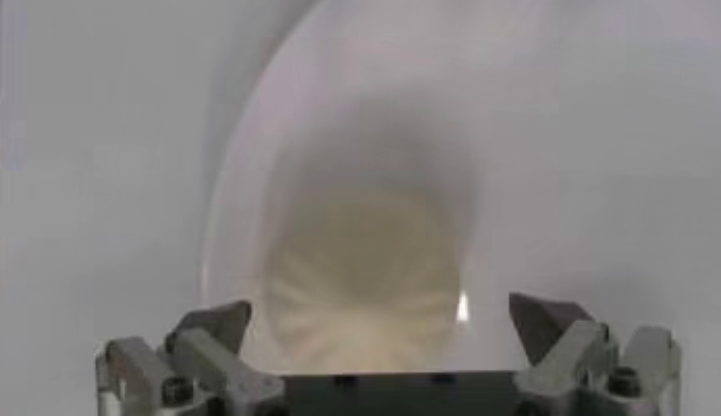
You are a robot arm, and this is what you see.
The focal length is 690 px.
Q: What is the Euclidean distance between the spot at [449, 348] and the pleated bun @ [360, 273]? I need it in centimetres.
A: 5.3
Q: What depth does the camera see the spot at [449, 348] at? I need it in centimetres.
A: 30.2
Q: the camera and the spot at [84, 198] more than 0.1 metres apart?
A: yes
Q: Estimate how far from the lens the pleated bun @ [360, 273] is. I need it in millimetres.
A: 289
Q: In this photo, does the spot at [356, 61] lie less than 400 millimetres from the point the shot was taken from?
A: yes
